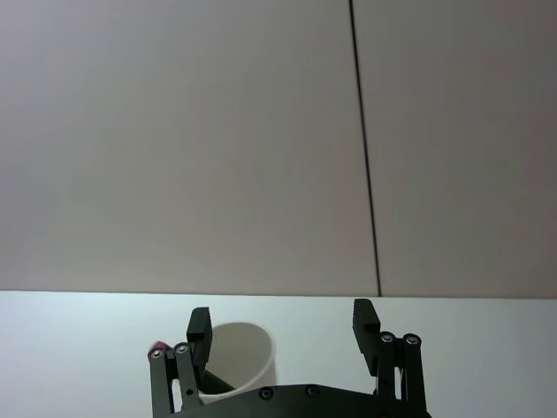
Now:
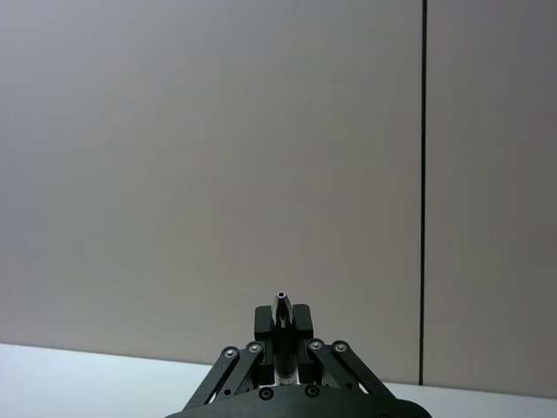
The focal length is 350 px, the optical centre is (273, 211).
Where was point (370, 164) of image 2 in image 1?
[308, 105]
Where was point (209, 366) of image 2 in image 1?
[202, 293]
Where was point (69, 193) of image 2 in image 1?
[64, 157]
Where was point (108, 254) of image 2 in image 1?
[105, 206]
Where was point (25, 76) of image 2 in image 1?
[6, 55]
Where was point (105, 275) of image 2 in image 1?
[106, 225]
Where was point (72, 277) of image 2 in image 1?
[79, 229]
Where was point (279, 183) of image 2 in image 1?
[235, 130]
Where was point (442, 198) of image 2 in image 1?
[372, 129]
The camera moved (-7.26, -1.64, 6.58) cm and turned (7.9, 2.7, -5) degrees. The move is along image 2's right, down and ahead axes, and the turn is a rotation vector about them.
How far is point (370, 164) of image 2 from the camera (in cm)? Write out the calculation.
Match in image 1: (308, 105)
Lens distortion: small
With the camera's turn undone = (308, 105) rotated by (-7.9, -2.7, 5) degrees = (297, 159)
Parallax in x = 297 − 370 = -73 px
Pixels from centre = 297 − 273 = 24 px
Depth = (focal length × move right − pixels from centre × move ahead) / parallax = (350 × (-7.26) − 24 × 6.58) / (-73) = (-2541 − 157.92) / (-73) = -2698.92 / (-73) = 37.0 cm
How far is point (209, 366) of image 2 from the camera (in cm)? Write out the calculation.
Match in image 1: (202, 293)
Lens distortion: small
With the camera's turn undone = (202, 293) rotated by (-7.9, -2.7, 5) degrees = (172, 339)
Parallax in x = 172 − 209 = -37 px
Pixels from centre = 172 − 273 = -101 px
Depth = (focal length × move right − pixels from centre × move ahead) / parallax = (350 × (-7.26) − (-101) × 6.58) / (-37) = (-2541 − (-664.58)) / (-37) = -1876.42 / (-37) = 50.7 cm
